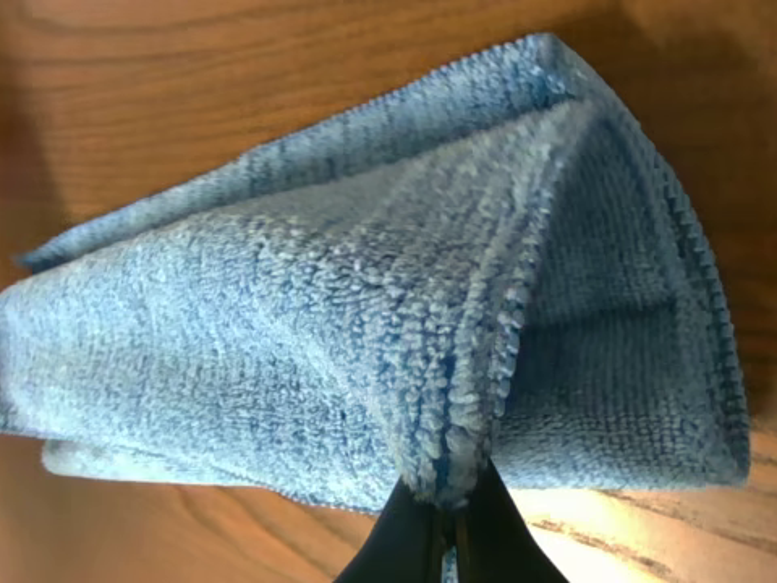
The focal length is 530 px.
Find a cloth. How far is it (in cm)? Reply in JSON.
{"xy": [416, 297], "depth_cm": 9.1}
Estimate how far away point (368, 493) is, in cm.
13.8
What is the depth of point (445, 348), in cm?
8.3
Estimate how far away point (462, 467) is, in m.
0.07
